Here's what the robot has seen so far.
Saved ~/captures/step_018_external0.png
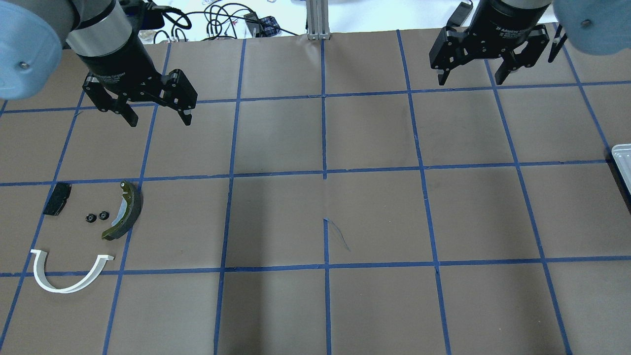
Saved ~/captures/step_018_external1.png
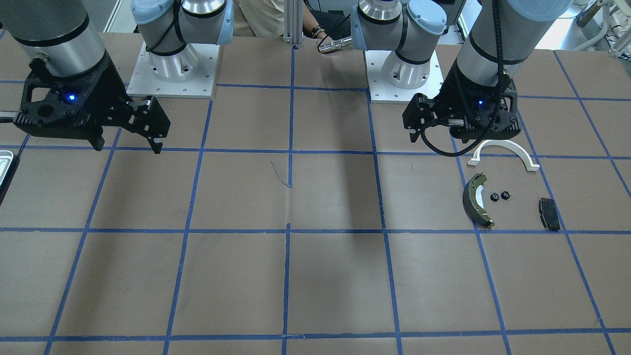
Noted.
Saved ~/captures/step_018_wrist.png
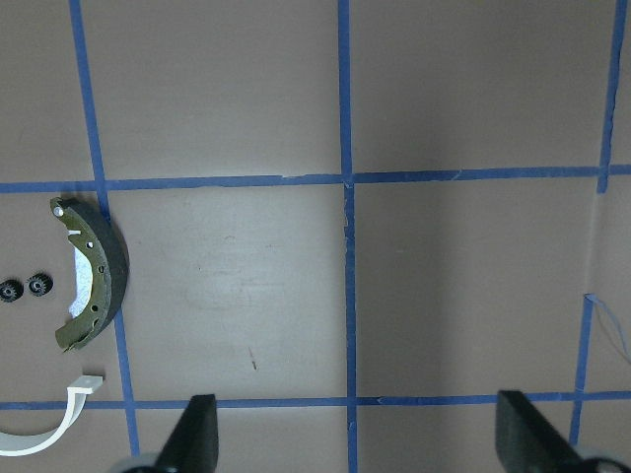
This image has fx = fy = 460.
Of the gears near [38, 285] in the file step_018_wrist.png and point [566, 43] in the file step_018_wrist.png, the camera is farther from the gears near [38, 285] in the file step_018_wrist.png.
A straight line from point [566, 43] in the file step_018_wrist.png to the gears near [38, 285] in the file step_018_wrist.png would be 55.2cm long.
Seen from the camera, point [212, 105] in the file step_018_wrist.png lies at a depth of 42.2cm.
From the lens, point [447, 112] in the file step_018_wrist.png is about 42.2cm away.
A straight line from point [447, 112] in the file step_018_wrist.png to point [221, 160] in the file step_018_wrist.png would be 21.4cm long.
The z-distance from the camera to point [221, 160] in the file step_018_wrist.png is 43.6cm.
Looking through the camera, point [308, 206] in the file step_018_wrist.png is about 44.7cm away.
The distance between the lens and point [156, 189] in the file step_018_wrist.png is 44.4cm.
